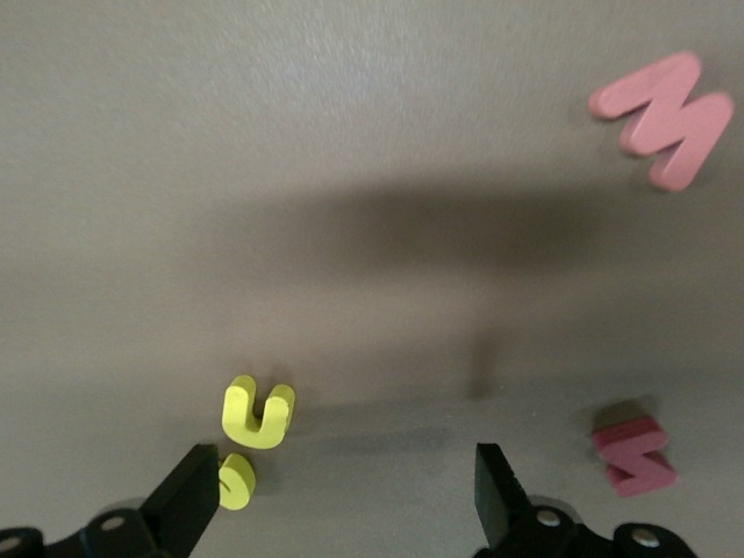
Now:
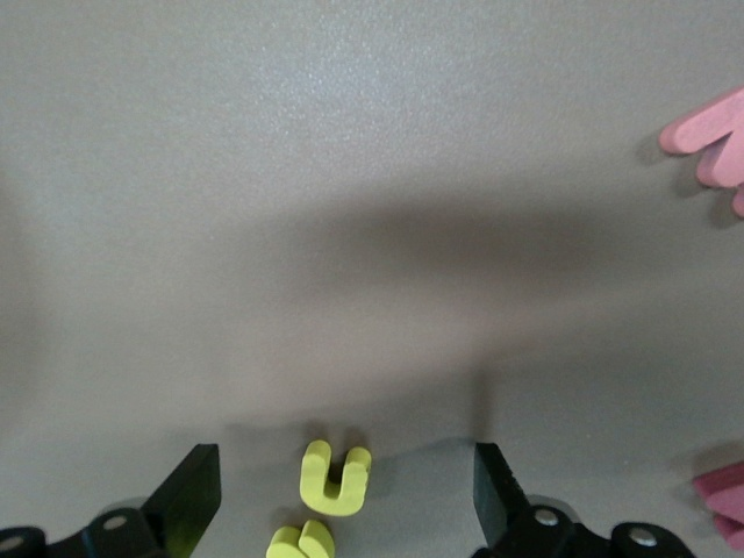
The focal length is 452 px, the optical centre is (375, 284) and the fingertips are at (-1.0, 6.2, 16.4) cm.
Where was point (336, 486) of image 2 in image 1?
[258, 420]
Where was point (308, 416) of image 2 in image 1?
[236, 351]
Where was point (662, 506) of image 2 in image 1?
[563, 457]
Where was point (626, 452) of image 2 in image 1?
[534, 405]
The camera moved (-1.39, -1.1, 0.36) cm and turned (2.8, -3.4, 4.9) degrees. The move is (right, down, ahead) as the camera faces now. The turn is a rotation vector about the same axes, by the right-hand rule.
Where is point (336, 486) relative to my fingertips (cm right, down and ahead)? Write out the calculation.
In image 1: (258, 420)
Lens distortion: small
With the camera's turn undone = (258, 420) rotated by (-2.8, 3.4, -4.9) degrees = (297, 451)
Shift in x = 297 - 336 = -39 px
Pixels from centre = 297 - 375 = -78 px
Depth = (focal length * move right - pixels from centre * move ahead) / shift = (452 * (-1.39) - (-78) * 0.36) / (-39) = (-628.28 - (-28.08)) / (-39) = -600.2 / (-39) = 15.4 cm
Right of the camera = (x - centre x) * depth / focal length = (336 - 375) * 15.4 / 452 = -1.3 cm
Down from the camera = (y - centre y) * depth / focal length = (486 - 284) * 15.4 / 452 = 6.9 cm
From the fingertips = (right, down, depth) - fingertips = (-1.3, 6.9, 15.4) - (-1.0, 6.2, 16.4) = (-0.3, 0.7, -1.0) cm
If I closed now, would that point be between the fingertips? yes
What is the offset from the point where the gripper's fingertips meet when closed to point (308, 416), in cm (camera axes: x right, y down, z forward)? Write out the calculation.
In image 1: (236, 351)
Lens distortion: small
With the camera's turn undone = (236, 351) rotated by (-2.8, 3.4, -4.9) degrees = (271, 383)
Shift in x = 271 - 308 = -37 px
Pixels from centre = 271 - 375 = -104 px
Depth = (focal length * move right - pixels from centre * move ahead) / shift = (452 * (-1.39) - (-104) * 0.36) / (-37) = (-628.28 - (-37.44)) / (-37) = -590.84 / (-37) = 16.0 cm
Right of the camera = (x - centre x) * depth / focal length = (308 - 375) * 16.0 / 452 = -2.4 cm
Down from the camera = (y - centre y) * depth / focal length = (416 - 284) * 16.0 / 452 = 4.7 cm
From the fingertips = (right, down, depth) - fingertips = (-2.4, 4.7, 16.0) - (-1.0, 6.2, 16.4) = (-1.4, -1.5, -0.4) cm
If I closed now, would that point be between the fingertips? maybe
